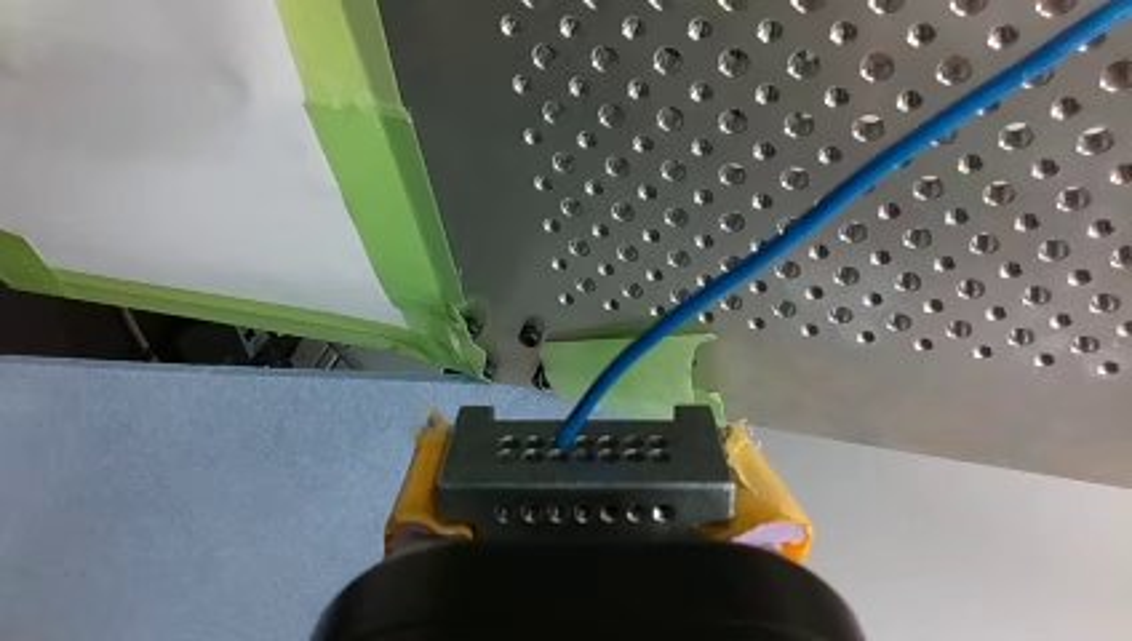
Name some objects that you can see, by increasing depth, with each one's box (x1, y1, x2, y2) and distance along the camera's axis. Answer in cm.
1. perforated metal plate: [382, 0, 1132, 486], 28.5 cm
2. white sheet: [0, 0, 406, 326], 35.3 cm
3. light blue cloth: [0, 358, 566, 641], 51.7 cm

